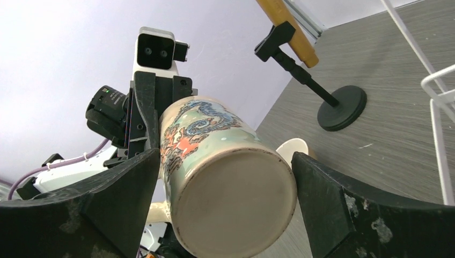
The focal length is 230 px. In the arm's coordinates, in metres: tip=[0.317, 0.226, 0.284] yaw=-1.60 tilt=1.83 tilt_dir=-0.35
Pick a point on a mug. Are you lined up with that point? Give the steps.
Mug: pixel (228, 206)
Going straight down, the gripper lands at: (224, 156)
Offset right in the image ≈ -0.003 m
Offset up in the image ≈ -0.038 m
Image right, in the arm's axes = (cos(yaw), sin(yaw)) = (cos(-1.60), sin(-1.60)) = (-0.029, -1.000)
Image up, in the arm's axes = (-sin(yaw), cos(yaw)) = (1.000, -0.029)
Move = offset right × image right + offset up × image up = -0.003 × (-0.029, -1.000) + (-0.038) × (1.000, -0.029) = (-0.038, 0.004) m
New position = tip + move = (0.317, 0.226) + (-0.038, 0.004) = (0.279, 0.230) m
Length of the move = √((-0.038)² + 0.004²) = 0.038 m
Lined up (within 0.02 m)? 0.038 ≥ 0.02, so no
